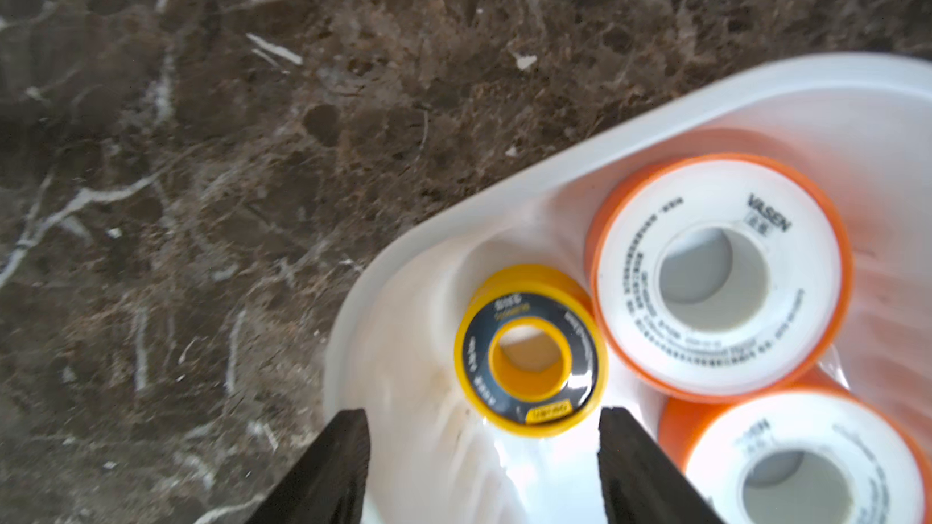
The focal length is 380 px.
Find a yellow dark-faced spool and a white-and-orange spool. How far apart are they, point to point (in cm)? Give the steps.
Yellow dark-faced spool: pixel (536, 403), depth ≈ 13.6 cm
White-and-orange spool: pixel (725, 221), depth ≈ 11.3 cm
Gap in the image plane ≈ 8.1 cm
Depth gap = 13.6 - 11.3 = 2.3 cm
Distance = √(gap in the image plane² + depth gap²) = √(8.1² + 2.3²) = 8.4 cm
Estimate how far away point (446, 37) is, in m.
0.146
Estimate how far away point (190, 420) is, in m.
0.191
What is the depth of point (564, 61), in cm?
14.0
